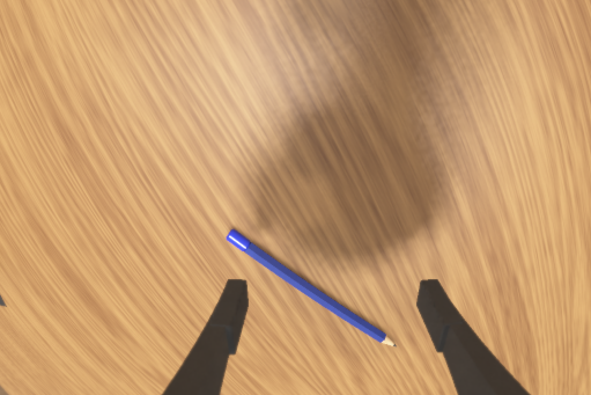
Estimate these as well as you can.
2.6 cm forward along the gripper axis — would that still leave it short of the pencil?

Yes.

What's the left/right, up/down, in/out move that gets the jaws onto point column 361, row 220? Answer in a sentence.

I'd say 1.6 cm right, 1.2 cm up and 5.0 cm forward.

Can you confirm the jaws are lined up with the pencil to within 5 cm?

Yes.

